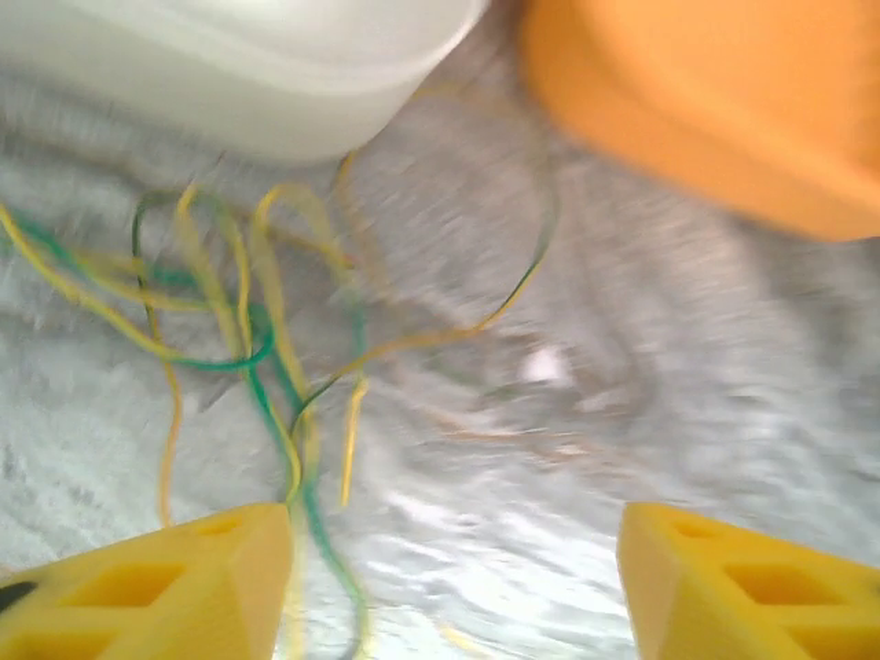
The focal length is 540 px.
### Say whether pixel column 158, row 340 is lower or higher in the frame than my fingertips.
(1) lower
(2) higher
2

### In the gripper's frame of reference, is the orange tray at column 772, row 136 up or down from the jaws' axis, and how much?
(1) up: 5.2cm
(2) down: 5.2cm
1

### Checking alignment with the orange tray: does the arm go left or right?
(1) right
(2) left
1

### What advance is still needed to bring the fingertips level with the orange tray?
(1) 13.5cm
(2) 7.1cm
1

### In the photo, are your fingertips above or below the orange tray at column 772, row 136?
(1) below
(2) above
1

